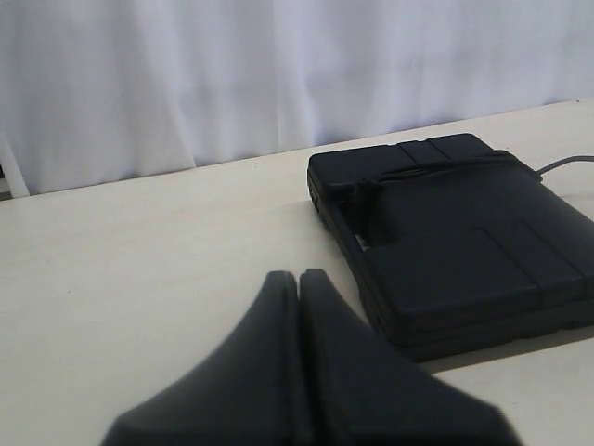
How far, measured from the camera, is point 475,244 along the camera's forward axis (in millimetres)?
389

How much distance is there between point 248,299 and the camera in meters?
0.423

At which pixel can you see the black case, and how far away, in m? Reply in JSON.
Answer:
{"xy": [445, 242], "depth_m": 0.394}

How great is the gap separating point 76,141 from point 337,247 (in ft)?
1.253

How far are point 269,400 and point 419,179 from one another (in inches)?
17.27

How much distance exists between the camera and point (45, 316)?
1.389 feet

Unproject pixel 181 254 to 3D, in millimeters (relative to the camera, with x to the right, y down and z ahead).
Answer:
(-123, 56, 495)

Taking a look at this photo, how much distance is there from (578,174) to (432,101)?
0.862ft

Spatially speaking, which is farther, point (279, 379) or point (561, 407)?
point (561, 407)

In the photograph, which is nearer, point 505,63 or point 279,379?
point 279,379

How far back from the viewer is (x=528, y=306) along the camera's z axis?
1.148 feet

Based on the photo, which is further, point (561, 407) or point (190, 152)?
point (190, 152)

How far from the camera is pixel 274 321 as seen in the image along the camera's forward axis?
3.43 inches

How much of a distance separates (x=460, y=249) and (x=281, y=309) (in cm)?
32.7

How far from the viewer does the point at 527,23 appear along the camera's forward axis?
0.752 meters

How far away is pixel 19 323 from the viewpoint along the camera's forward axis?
1.368 ft

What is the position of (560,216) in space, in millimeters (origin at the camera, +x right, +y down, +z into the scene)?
(234, 13, 408)

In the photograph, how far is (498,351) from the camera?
354 millimetres
